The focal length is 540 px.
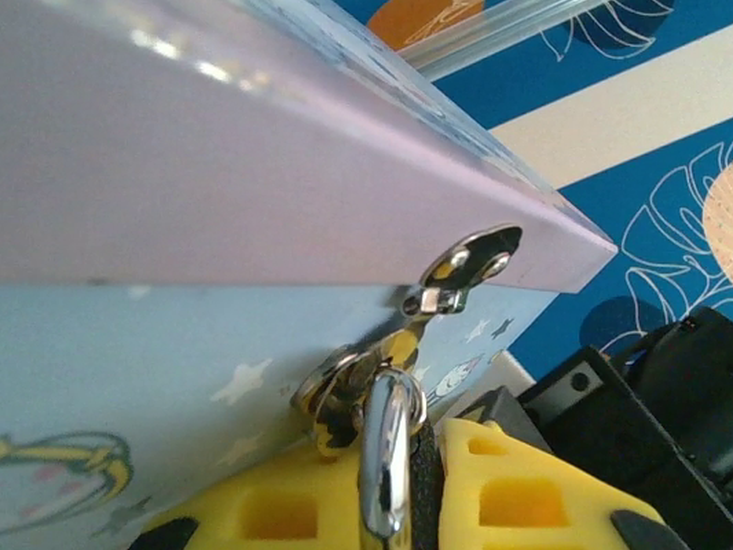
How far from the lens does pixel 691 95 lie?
2.120 feet

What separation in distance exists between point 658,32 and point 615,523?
77.7cm

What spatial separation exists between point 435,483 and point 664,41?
0.771 m

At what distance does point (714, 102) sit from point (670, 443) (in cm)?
65.2

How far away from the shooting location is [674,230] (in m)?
0.631

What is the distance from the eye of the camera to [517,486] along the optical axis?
0.072 meters

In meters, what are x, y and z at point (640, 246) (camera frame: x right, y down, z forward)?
(0.333, -0.034, 0.638)

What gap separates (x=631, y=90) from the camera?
66.5 cm

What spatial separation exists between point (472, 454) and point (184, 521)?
40 mm

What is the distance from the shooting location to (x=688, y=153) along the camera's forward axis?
639 mm

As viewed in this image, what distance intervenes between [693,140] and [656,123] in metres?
0.049

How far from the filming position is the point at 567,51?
691 millimetres

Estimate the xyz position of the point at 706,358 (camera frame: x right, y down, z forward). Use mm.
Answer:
(137, 34, 211)

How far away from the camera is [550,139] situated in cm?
68.3

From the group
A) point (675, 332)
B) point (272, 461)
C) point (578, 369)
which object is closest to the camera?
point (272, 461)

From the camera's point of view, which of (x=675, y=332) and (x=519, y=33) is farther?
(x=519, y=33)

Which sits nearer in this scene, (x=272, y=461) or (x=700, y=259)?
(x=272, y=461)

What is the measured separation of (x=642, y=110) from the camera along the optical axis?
2.161ft

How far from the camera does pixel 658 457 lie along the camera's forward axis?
0.500 ft

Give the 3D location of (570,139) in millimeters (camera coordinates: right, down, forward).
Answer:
(263, -175, 677)

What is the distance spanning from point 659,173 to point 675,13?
218mm

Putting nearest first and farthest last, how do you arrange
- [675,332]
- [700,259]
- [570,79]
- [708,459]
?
1. [708,459]
2. [675,332]
3. [700,259]
4. [570,79]

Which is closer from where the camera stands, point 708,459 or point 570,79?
point 708,459
